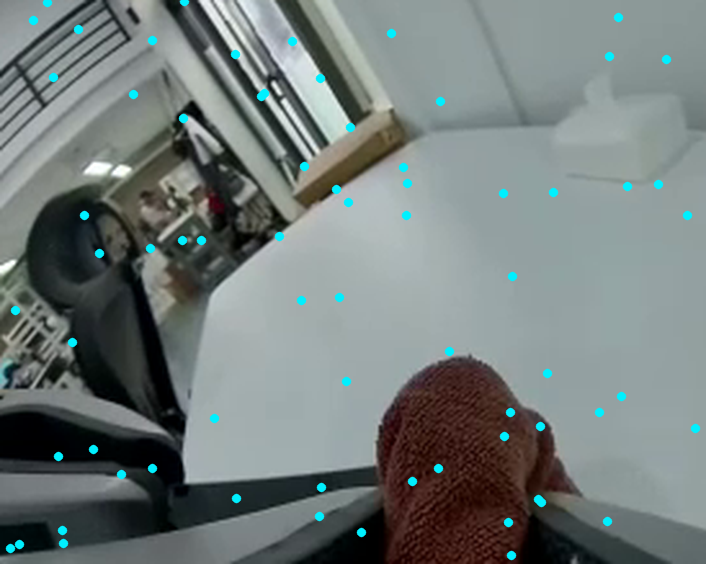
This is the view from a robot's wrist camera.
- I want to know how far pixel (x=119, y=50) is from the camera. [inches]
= 160.6
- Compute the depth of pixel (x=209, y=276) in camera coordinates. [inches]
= 159.5
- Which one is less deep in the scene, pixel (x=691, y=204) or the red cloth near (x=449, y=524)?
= red cloth near (x=449, y=524)
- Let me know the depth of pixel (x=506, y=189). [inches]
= 16.1
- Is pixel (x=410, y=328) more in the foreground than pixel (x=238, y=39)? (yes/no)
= Yes.
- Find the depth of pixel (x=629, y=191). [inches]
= 10.6
